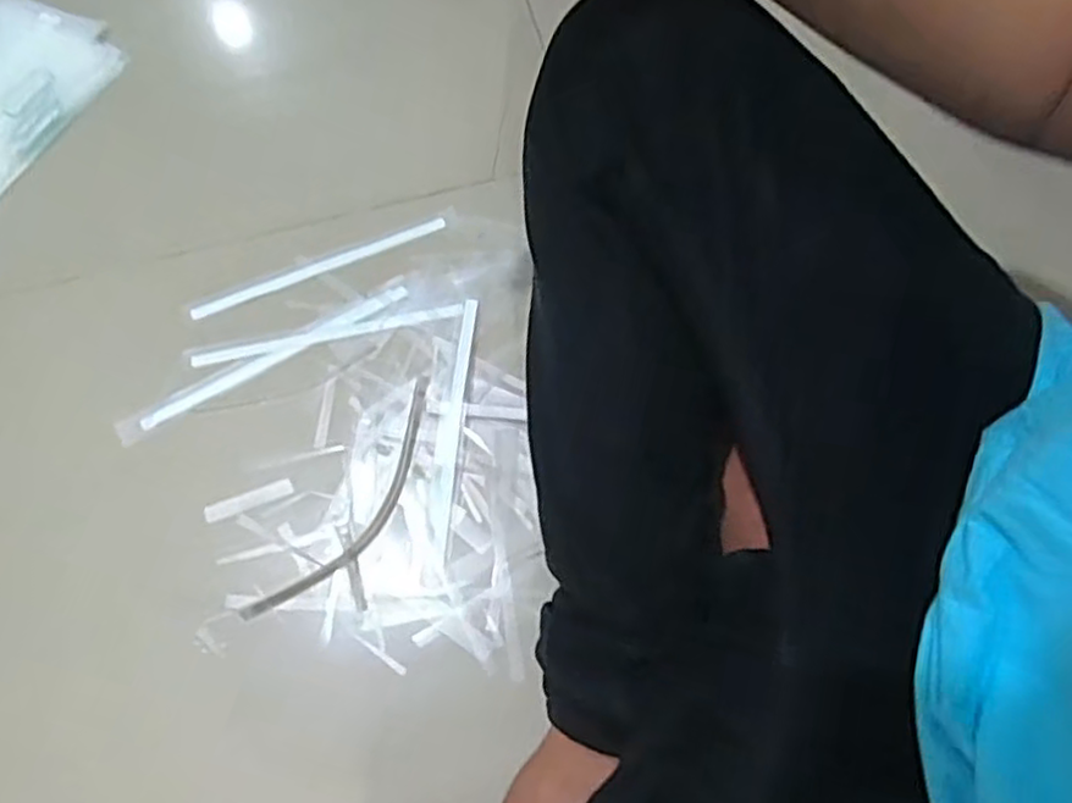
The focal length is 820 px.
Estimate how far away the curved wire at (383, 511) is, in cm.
62.7
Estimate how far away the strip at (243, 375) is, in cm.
66.8
